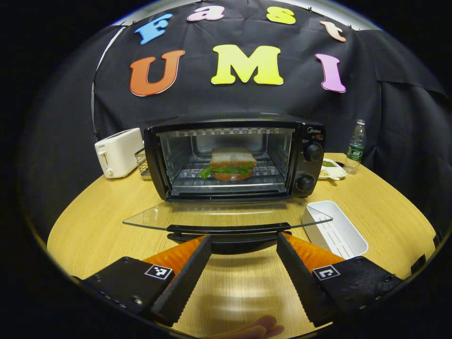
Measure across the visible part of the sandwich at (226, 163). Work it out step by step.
Real size ≈ 10.0 cm
Endpoints: (210, 163), (256, 163)
Size in pixels = 256 − 210 = 46 px
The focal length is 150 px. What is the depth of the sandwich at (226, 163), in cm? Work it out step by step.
Distance from the camera = focal length × real size ÷ size in pixels = 150 × 10.0 ÷ 46 = 32.6 cm
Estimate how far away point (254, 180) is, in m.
0.329
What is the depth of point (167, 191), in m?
0.293
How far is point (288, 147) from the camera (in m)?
0.277
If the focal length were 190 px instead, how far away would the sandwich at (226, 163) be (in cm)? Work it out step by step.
Distance from the camera = focal length × real size ÷ size in pixels = 190 × 10.0 ÷ 46 = 41.3 cm
